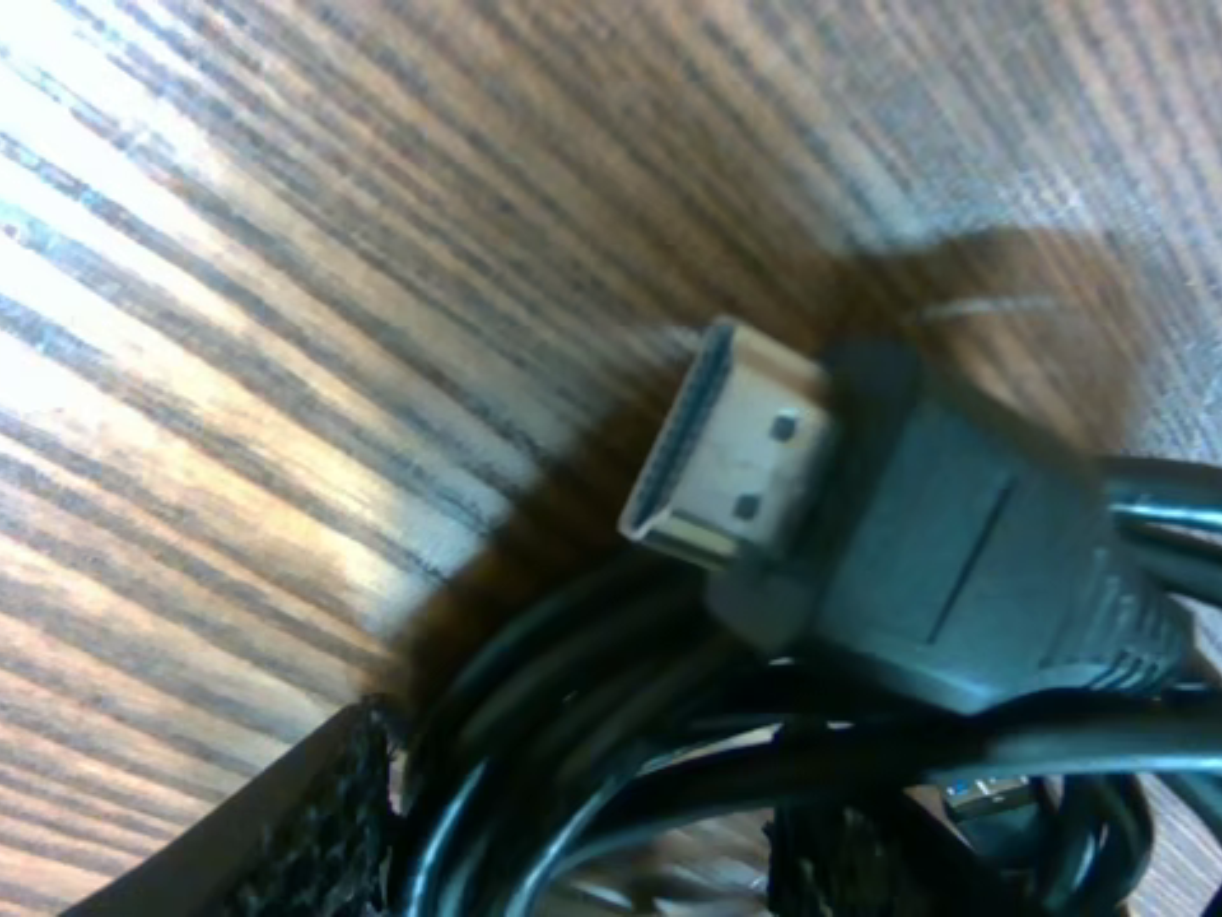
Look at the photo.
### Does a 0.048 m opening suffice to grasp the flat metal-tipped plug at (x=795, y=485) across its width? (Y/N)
Y.

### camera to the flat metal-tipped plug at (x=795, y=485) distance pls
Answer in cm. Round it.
6

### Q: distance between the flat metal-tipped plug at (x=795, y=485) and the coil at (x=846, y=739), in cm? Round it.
3

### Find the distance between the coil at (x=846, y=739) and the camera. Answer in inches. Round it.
3

